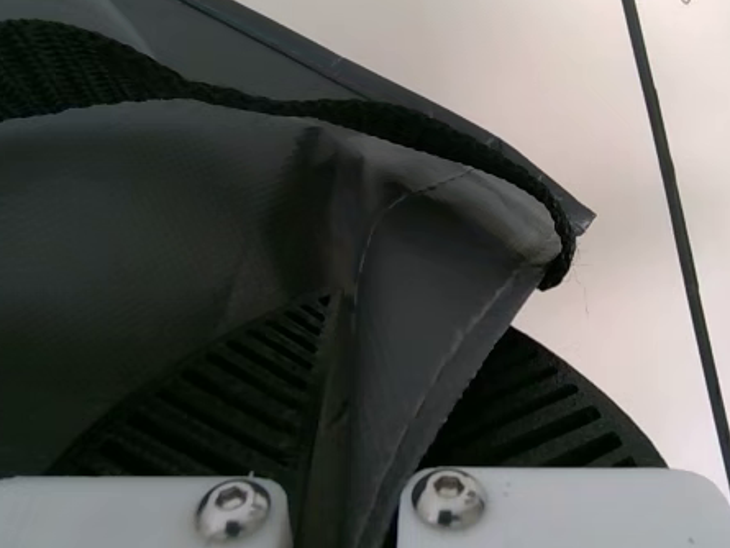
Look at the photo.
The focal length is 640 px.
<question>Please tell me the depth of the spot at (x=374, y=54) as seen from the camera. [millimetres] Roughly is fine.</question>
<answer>404</answer>
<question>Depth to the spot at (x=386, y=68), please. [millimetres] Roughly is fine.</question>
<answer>407</answer>
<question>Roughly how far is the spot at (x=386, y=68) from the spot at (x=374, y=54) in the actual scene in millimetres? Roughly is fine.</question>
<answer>11</answer>
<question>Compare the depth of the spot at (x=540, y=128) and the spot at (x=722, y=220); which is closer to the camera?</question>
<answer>spot at (x=540, y=128)</answer>
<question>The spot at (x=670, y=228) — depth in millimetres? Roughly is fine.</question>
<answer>516</answer>
